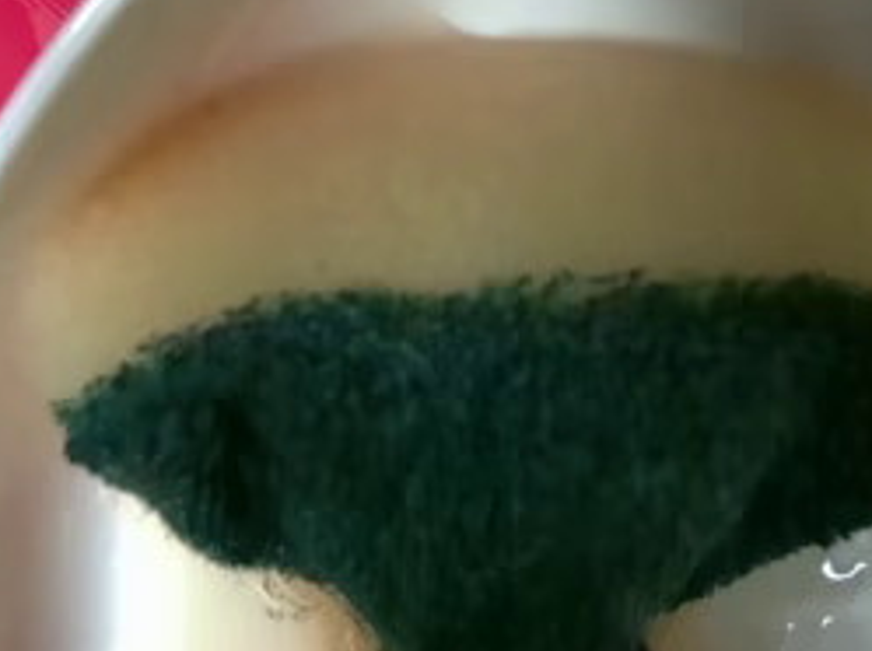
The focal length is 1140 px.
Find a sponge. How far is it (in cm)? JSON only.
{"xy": [506, 309], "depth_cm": 7.0}
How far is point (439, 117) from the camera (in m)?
0.074
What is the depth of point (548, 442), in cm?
7.1
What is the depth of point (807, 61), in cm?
8.1
